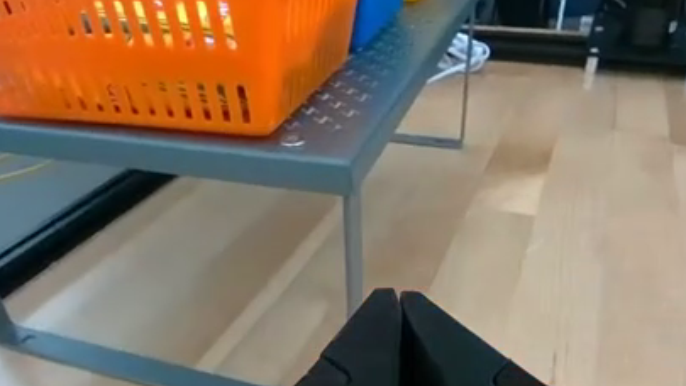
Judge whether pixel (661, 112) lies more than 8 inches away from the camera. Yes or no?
Yes
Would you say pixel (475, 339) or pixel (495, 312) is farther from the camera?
pixel (495, 312)
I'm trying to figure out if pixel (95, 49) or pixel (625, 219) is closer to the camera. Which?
pixel (95, 49)
